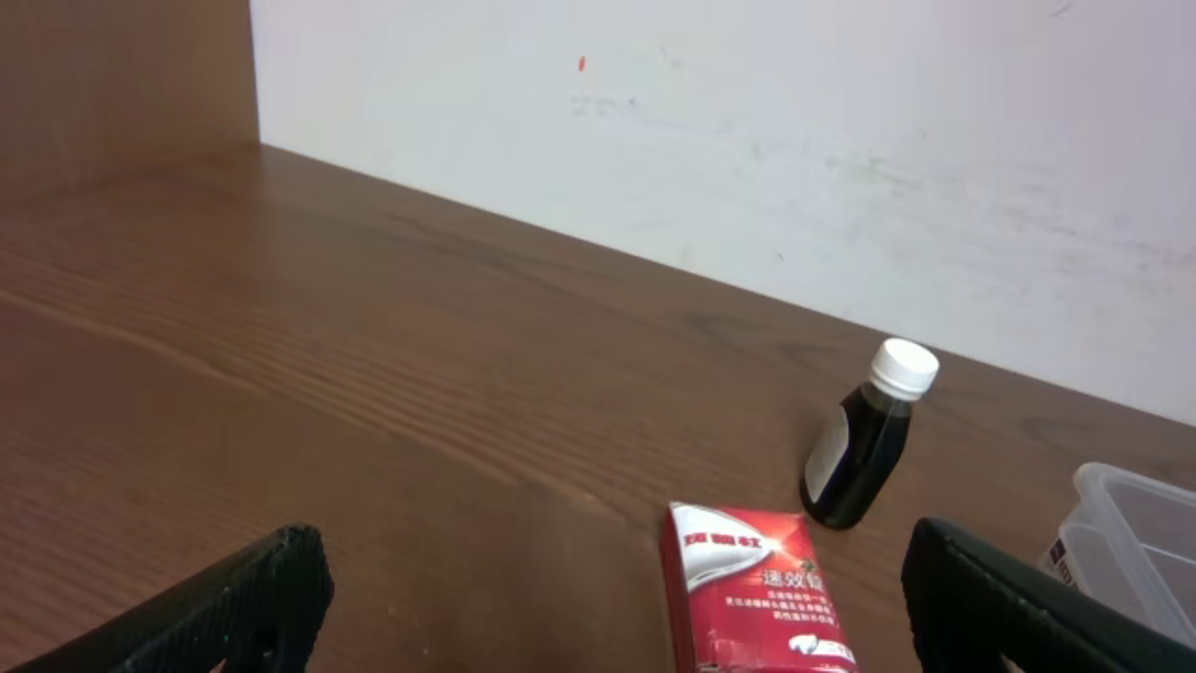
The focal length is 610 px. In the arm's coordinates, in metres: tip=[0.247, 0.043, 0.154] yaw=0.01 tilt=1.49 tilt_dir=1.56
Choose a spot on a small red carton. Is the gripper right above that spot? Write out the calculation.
Small red carton: pixel (750, 599)
Where the gripper would land: below the image
Gap right in the image ≈ 0.095 m
Gap up in the image ≈ 0.098 m
Image right, in the arm's axes = (cos(yaw), sin(yaw)) = (cos(0.01), sin(0.01)) = (1.000, 0.010)
Image up, in the arm's axes = (-sin(yaw), cos(yaw)) = (-0.010, 1.000)
Move = gap right × image right + gap up × image up = 0.095 × (1.000, 0.010) + 0.098 × (-0.010, 1.000) = (0.094, 0.099) m
New position = tip + move = (0.247, 0.043) + (0.094, 0.099) = (0.341, 0.142) m
Length of the move = √(0.094² + 0.099²) = 0.137 m
Lined up (within 0.02 m)? 0.137 ≥ 0.02, so no
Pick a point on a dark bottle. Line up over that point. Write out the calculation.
Dark bottle: pixel (862, 442)
Where the gripper would land: below the image
Gap right in the image ≈ 0.169 m
Gap up in the image ≈ 0.189 m
Image right, in the arm's axes = (cos(yaw), sin(yaw)) = (cos(0.01), sin(0.01)) = (1.000, 0.010)
Image up, in the arm's axes = (-sin(yaw), cos(yaw)) = (-0.010, 1.000)
Move = gap right × image right + gap up × image up = 0.169 × (1.000, 0.010) + 0.189 × (-0.010, 1.000) = (0.167, 0.191) m
New position = tip + move = (0.247, 0.043) + (0.167, 0.191) = (0.414, 0.234) m
Length of the move = √(0.167² + 0.191²) = 0.254 m
Lined up before moving (within 0.02 m)? 0.254 ≥ 0.02, so no
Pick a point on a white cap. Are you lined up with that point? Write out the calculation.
White cap: pixel (903, 363)
Where the gripper would land: below the image
Gap right in the image ≈ 0.170 m
Gap up in the image ≈ 0.194 m
Image right, in the arm's axes = (cos(yaw), sin(yaw)) = (cos(0.01), sin(0.01)) = (1.000, 0.010)
Image up, in the arm's axes = (-sin(yaw), cos(yaw)) = (-0.010, 1.000)
Move = gap right × image right + gap up × image up = 0.170 × (1.000, 0.010) + 0.194 × (-0.010, 1.000) = (0.168, 0.196) m
New position = tip + move = (0.247, 0.043) + (0.168, 0.196) = (0.415, 0.239) m
Length of the move = √(0.168² + 0.196²) = 0.258 m
Lined up (within 0.02 m)? 0.258 ≥ 0.02, so no
